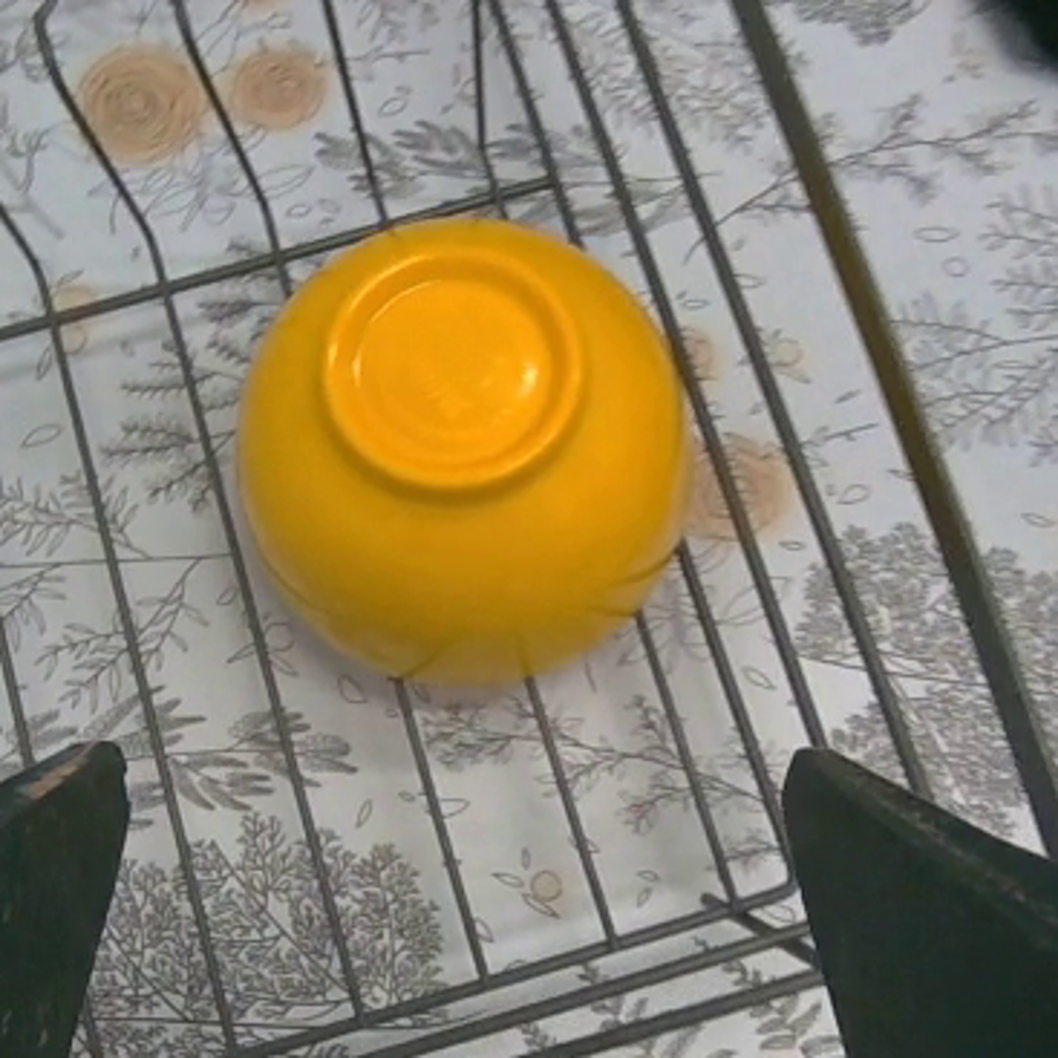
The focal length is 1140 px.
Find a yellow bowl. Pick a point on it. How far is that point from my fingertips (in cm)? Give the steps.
Where the fingertips would meet: pixel (454, 776), depth ≈ 14.9 cm
Yellow bowl: pixel (465, 442), depth ≈ 22.1 cm
Forward = object depth - fingertip depth = 22.1 - 14.9 = 7.2 cm
Right of the fingertips ≈ 0.2 cm
Down from the fingertips ≈ -5.6 cm
Total distance = sqrt(forward^2 + right^2 + down^2) = sqrt(7.2^2 + 0.2^2 + (-5.6)^2) = 9.1 cm
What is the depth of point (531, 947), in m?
0.282
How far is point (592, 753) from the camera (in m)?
0.290
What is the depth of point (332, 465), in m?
0.228
